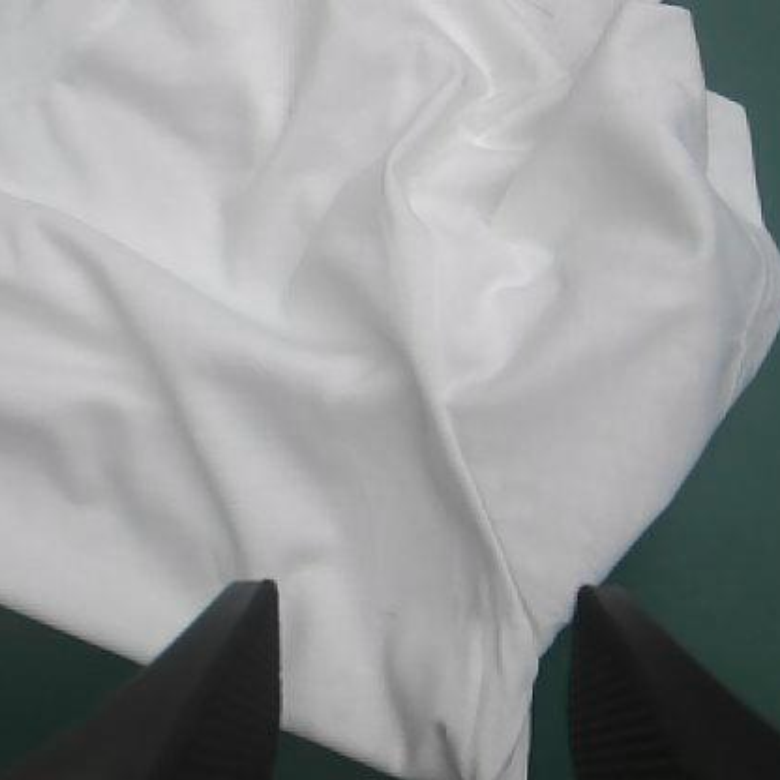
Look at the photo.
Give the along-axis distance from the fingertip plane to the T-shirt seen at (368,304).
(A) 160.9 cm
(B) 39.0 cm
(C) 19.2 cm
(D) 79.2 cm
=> C
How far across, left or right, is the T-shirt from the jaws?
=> 1.7 cm left
